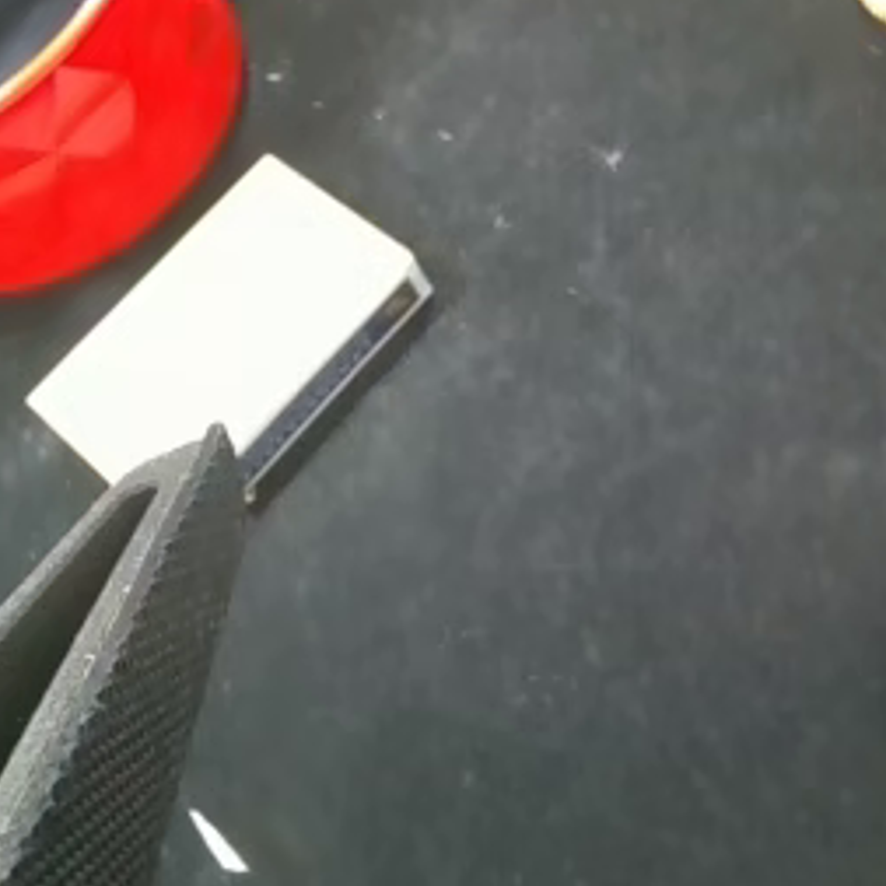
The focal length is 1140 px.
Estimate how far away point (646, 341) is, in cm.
29.2
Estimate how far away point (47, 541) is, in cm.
30.9
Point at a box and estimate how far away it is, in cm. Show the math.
Pixel: (232, 320)
Edge pixels: (109, 480), (362, 219)
Span in pixels = sqrt((362 - 109)^2 + (480 - 219)^2) = 363 px
Actual span: about 9.6 cm
Depth = focal length * actual span / span in pixels = 1140 * 9.6 / 363 = 30.1 cm
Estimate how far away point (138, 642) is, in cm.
9.6
